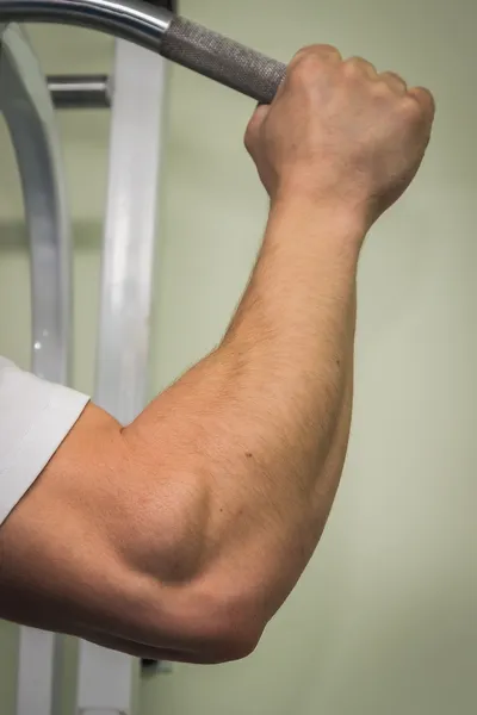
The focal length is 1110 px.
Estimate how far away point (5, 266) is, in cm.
121.2
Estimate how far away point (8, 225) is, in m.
1.22
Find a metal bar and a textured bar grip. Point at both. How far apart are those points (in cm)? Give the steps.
Metal bar: pixel (80, 92), depth ≈ 104.7 cm
Textured bar grip: pixel (222, 60), depth ≈ 72.4 cm
Gap across the image ≈ 14.9 cm
Depth gap = 104.7 - 72.4 = 32.3 cm
Total distance = sqrt(gap across the image^2 + depth gap^2) = sqrt(14.9^2 + 32.3^2) = 35.6 cm
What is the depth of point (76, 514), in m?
0.59
